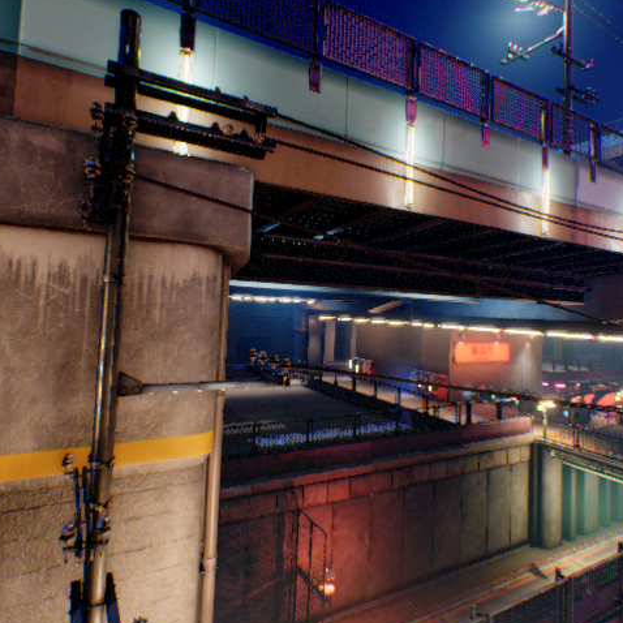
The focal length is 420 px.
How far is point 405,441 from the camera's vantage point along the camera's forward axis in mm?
21021

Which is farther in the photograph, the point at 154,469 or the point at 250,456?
the point at 250,456

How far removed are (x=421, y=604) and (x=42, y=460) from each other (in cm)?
2032

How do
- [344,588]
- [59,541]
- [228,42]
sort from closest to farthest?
[59,541] < [228,42] < [344,588]

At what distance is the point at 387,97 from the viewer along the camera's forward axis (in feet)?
29.2

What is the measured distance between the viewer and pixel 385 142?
29.2 ft

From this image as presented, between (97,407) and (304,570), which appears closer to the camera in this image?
(97,407)

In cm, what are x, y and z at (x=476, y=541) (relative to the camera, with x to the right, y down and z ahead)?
(873, 1218, 2354)

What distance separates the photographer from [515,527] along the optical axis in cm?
2522

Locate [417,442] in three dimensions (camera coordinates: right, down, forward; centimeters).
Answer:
(521, 642, 2142)

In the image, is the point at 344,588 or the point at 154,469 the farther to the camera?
the point at 344,588

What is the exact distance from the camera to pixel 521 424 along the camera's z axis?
25684 mm

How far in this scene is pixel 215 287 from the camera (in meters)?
6.44

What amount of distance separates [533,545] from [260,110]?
2938cm

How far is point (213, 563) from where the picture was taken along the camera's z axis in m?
6.98

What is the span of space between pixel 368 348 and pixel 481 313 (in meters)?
19.6

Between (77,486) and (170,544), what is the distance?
2.45 meters

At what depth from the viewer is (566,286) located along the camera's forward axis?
18069mm

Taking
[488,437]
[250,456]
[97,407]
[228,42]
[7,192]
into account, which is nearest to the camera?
[97,407]

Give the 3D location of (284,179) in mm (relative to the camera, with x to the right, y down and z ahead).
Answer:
(-517, -2521, 7729)

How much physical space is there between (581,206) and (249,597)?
59.7 ft

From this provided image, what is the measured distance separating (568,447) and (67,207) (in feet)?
88.7

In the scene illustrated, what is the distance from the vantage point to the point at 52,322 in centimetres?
525
